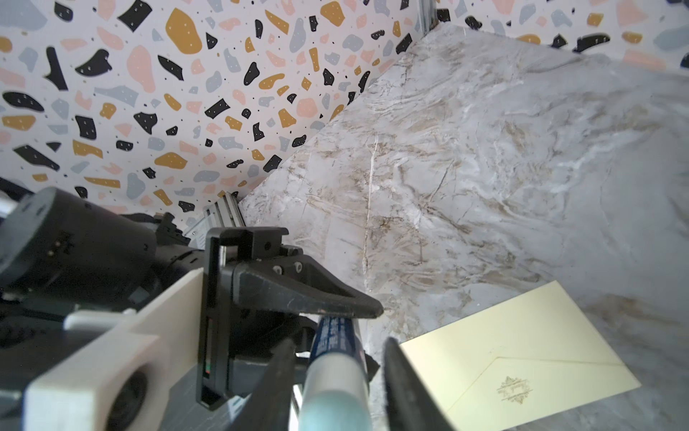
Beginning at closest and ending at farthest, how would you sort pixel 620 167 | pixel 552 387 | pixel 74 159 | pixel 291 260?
pixel 291 260 < pixel 552 387 < pixel 620 167 < pixel 74 159

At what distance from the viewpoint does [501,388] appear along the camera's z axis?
283mm

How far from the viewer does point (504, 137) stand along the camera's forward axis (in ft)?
1.396

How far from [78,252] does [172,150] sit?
1.681ft

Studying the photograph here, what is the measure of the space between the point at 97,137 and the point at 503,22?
2.917 feet

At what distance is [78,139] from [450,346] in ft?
2.416

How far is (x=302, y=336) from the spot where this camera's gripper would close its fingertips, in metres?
0.084

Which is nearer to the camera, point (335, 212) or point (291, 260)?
point (291, 260)

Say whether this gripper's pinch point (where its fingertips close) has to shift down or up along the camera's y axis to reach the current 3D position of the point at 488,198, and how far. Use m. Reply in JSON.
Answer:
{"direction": "up", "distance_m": 0.073}

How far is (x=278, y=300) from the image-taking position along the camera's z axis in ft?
0.427

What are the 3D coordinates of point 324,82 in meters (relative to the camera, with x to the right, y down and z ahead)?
(-0.040, -0.330, 0.650)

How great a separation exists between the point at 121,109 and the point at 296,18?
1.324 feet

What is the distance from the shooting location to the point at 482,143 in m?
0.437

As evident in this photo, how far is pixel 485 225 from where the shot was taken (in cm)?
37.3

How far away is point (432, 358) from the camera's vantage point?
323mm

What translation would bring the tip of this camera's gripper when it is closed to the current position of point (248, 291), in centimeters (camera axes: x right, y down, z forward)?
(-4.8, -1.1, 3.8)

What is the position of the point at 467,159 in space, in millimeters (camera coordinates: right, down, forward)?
(232, -91, 435)

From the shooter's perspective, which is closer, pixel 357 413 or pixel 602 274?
pixel 357 413

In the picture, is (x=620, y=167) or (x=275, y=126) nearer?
(x=620, y=167)

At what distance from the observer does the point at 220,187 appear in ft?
2.193

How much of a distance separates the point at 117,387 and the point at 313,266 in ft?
0.365

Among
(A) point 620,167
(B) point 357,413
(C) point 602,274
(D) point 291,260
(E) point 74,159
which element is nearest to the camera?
(B) point 357,413

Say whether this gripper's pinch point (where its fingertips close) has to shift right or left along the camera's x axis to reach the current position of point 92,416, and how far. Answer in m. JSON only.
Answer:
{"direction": "left", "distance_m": 0.068}

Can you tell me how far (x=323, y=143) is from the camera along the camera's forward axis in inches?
24.17

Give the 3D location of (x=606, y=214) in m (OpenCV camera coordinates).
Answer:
(0.353, 0.001, 0.319)

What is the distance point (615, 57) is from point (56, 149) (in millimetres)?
1038

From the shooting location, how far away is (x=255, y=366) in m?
0.131
